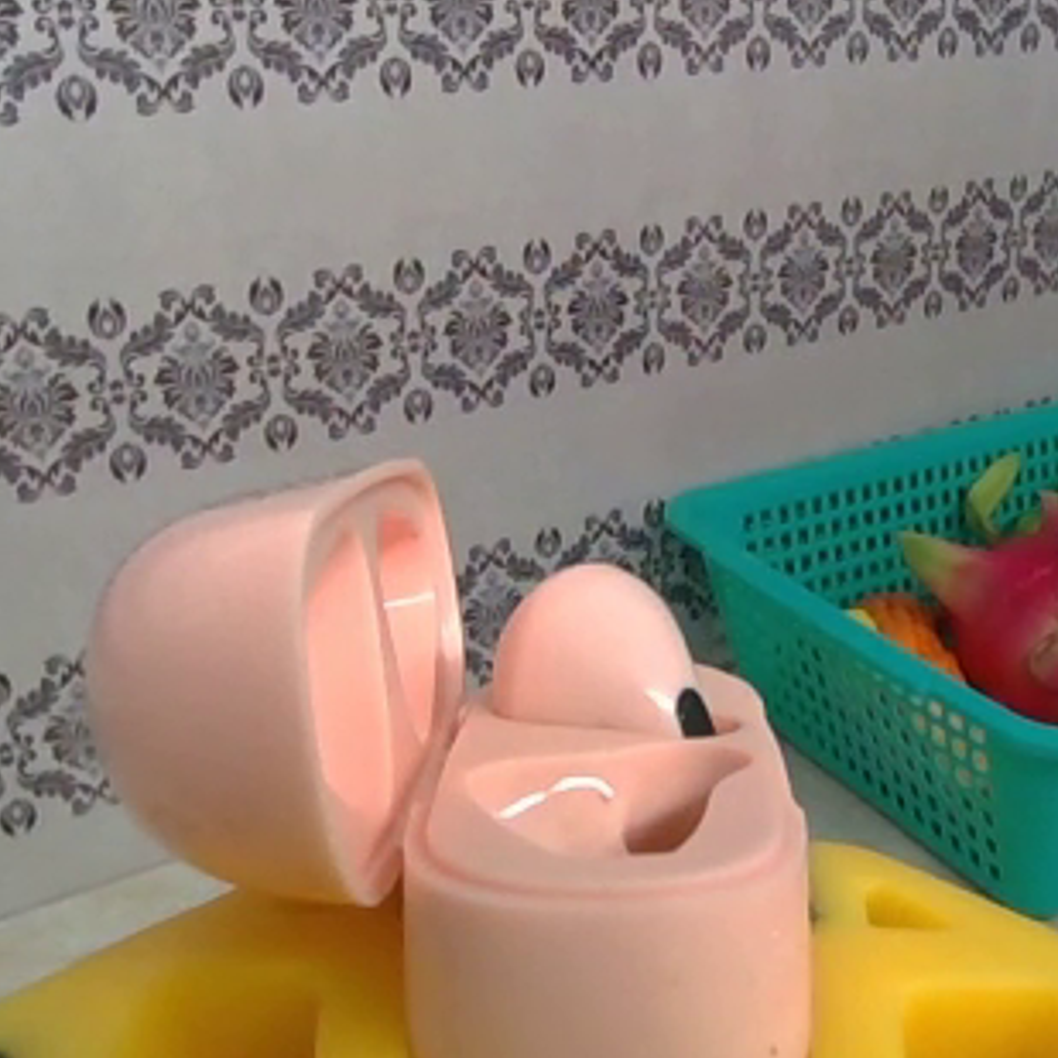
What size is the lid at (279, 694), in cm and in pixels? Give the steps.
Actual size ≈ 2.1 cm
Edge pixels: (250, 500), (312, 903)
Size in the image = sqrt((312 - 250)^2 + (903 - 500)^2) = 408 px
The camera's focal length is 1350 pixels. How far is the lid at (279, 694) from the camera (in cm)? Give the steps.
Distance = focal length * actual size / size in the image = 1350 * 2.1 / 408 = 6.9 cm
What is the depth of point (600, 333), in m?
0.607
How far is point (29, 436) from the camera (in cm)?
48.6
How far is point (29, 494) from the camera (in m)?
0.491
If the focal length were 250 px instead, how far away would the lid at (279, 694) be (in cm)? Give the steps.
Distance = focal length * actual size / size in the image = 250 * 2.1 / 408 = 1.3 cm
